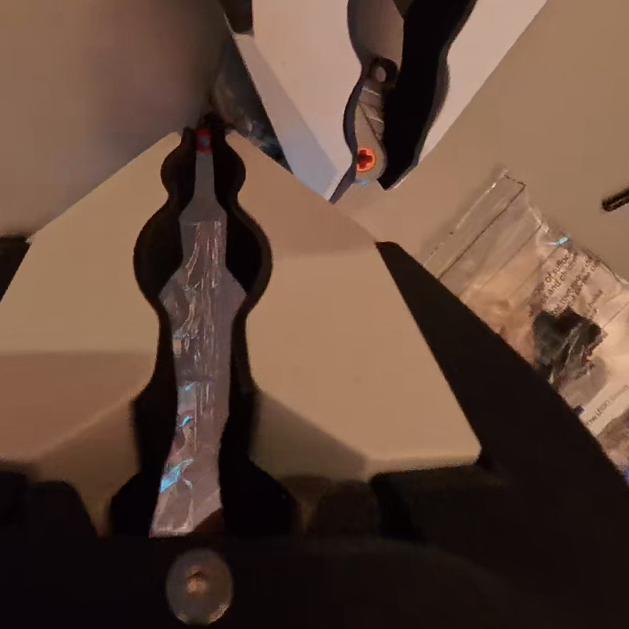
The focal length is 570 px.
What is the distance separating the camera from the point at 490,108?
0.174 m

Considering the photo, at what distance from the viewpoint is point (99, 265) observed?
8.5 centimetres

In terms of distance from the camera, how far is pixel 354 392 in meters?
0.077

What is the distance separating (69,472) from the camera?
6.6 cm

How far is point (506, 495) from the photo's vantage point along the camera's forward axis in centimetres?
7.1

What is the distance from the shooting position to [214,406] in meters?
0.185
